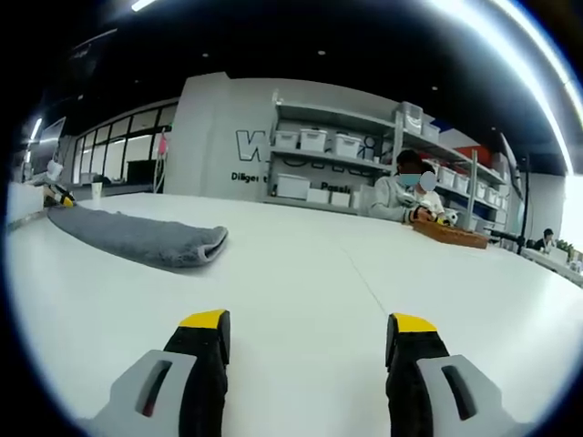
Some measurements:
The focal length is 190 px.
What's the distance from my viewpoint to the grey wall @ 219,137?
Around 2.442 meters.
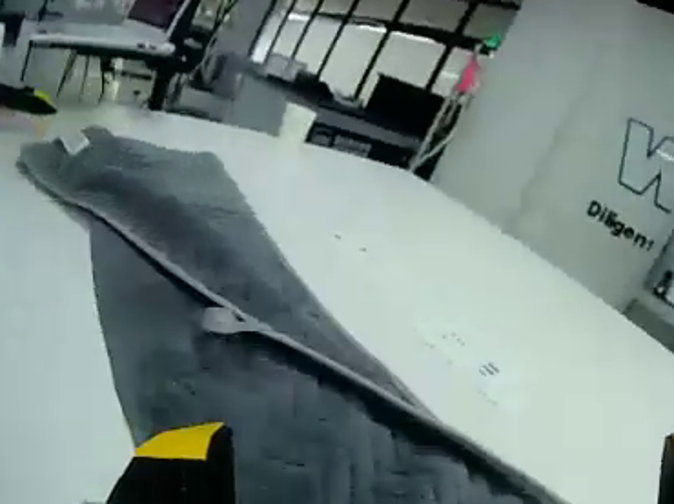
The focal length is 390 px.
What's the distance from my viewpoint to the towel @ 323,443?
Around 0.180 meters.
